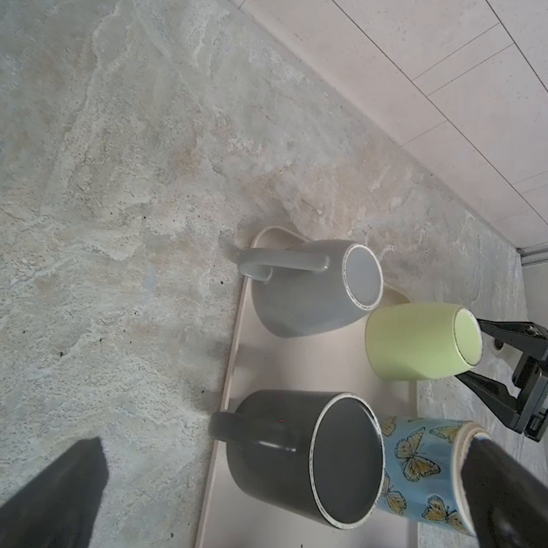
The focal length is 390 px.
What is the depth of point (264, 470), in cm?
27.7
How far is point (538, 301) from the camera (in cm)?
85.7
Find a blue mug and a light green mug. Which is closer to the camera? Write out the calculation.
Blue mug: pixel (426, 443), depth ≈ 35.6 cm
Light green mug: pixel (422, 339), depth ≈ 41.2 cm
Compare the depths: 35.6 < 41.2
Closer to the camera: blue mug
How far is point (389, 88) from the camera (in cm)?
56.7
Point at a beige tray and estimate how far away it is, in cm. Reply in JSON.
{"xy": [247, 530], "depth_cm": 31.2}
